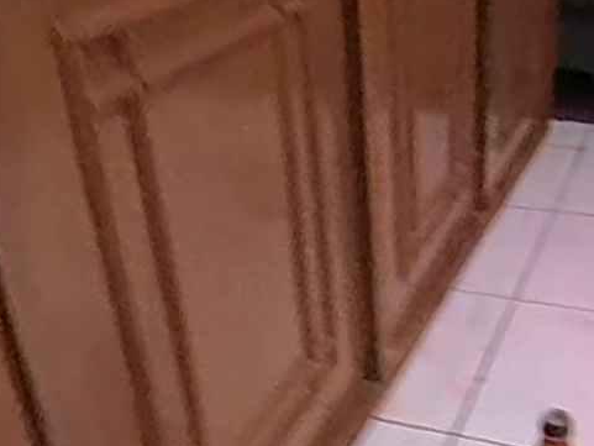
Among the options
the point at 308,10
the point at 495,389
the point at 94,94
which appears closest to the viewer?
the point at 94,94

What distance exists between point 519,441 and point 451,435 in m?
0.074

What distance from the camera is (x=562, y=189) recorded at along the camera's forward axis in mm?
1377

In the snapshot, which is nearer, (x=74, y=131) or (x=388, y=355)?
(x=74, y=131)

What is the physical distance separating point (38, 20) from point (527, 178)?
3.656ft

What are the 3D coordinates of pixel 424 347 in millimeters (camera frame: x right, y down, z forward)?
(163, 160, 1032)

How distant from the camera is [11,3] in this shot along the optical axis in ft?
1.380

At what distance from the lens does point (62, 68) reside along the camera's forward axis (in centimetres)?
45.0

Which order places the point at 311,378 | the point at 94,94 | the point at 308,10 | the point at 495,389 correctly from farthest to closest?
1. the point at 495,389
2. the point at 311,378
3. the point at 308,10
4. the point at 94,94

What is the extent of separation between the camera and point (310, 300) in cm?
80.9

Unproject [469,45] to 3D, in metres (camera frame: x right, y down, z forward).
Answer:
(0.270, -0.277, 1.262)

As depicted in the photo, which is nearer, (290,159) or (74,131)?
(74,131)

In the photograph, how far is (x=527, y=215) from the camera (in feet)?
4.518

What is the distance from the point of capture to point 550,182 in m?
1.391

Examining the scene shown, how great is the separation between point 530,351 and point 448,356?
10.3cm

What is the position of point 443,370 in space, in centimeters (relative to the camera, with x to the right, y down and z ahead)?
(18.2, 18.3, 99.7)

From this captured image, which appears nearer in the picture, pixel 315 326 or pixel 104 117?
pixel 104 117

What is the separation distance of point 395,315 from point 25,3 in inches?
25.01

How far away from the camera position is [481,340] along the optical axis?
104.9 cm

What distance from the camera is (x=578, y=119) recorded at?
70.32 inches

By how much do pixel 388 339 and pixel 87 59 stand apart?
1.904 feet

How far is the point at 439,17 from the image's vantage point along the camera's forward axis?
1.224m

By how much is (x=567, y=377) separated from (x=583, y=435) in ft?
0.278
